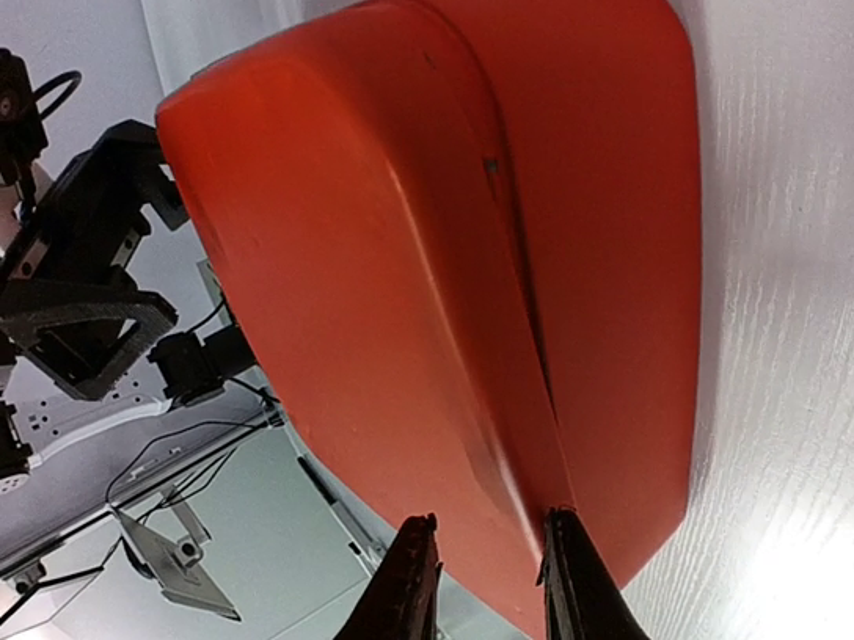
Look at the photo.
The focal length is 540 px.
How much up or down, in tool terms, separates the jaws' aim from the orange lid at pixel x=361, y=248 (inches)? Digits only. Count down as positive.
-2.1

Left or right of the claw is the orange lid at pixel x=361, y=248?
left

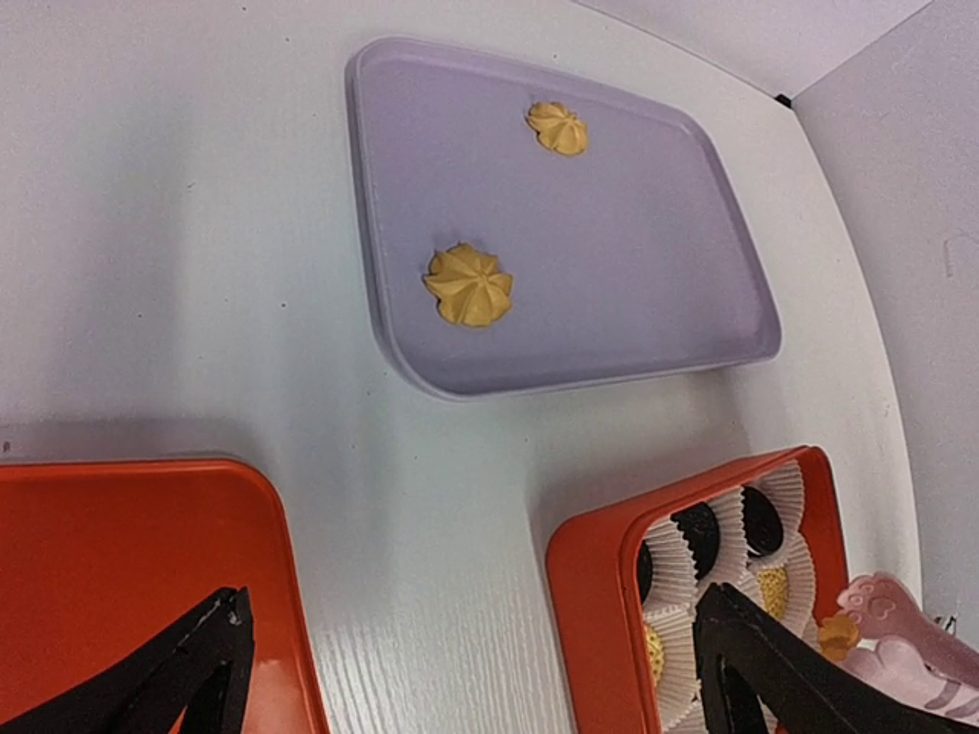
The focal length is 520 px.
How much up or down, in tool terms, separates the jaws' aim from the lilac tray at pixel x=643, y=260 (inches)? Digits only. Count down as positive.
-0.3

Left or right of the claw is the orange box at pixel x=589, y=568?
right

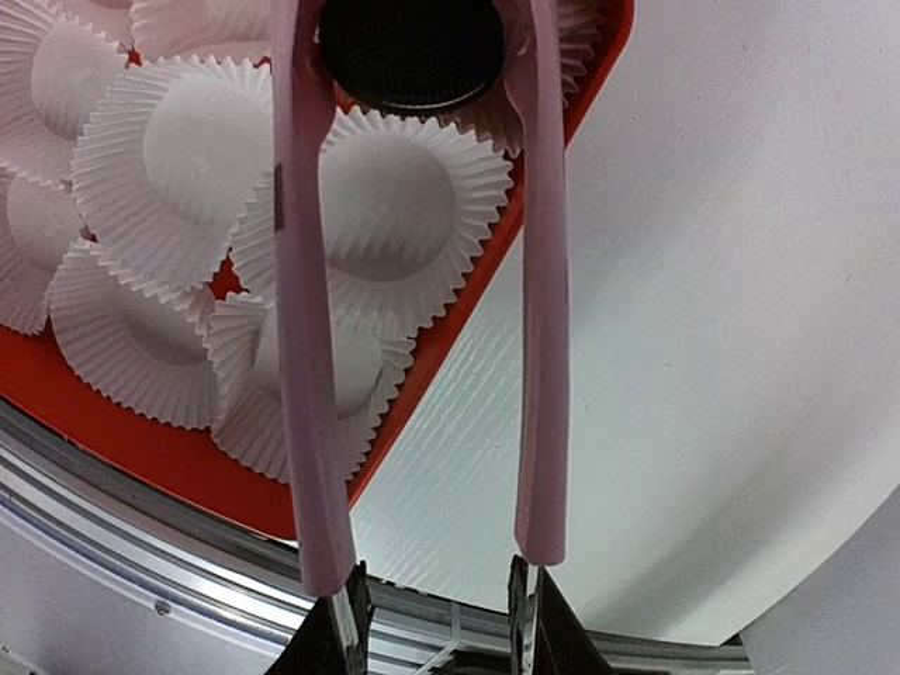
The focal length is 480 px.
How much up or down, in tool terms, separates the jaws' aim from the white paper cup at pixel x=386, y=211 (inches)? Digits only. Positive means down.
-2.4

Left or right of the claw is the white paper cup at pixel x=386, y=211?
left

